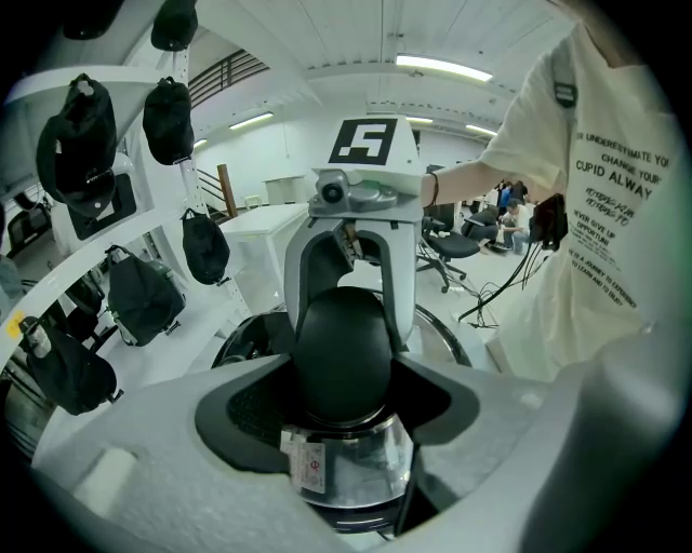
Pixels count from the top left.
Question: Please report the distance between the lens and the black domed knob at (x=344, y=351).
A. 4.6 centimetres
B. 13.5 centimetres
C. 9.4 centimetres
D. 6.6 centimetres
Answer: C. 9.4 centimetres

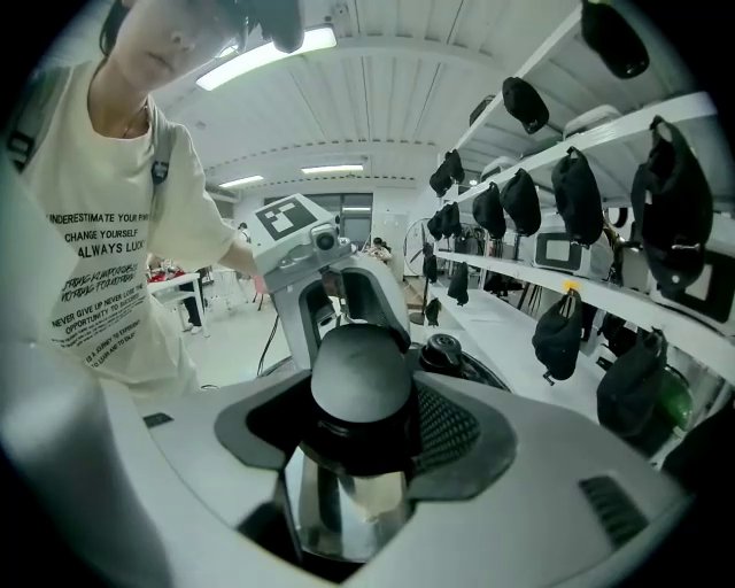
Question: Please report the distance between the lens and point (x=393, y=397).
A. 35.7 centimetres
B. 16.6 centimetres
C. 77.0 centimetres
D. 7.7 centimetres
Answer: D. 7.7 centimetres

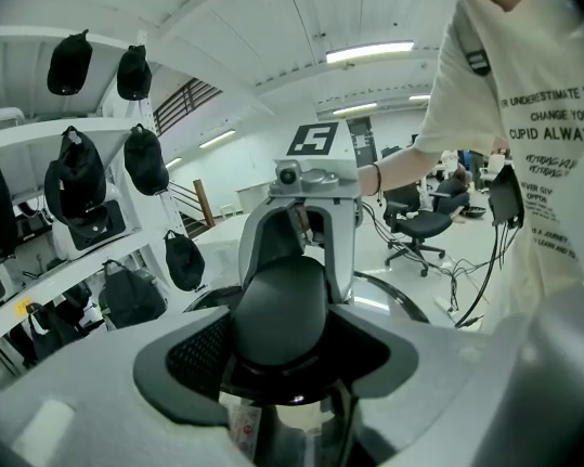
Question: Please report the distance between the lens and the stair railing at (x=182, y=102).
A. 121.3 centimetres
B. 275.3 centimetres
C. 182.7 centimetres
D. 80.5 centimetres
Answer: B. 275.3 centimetres

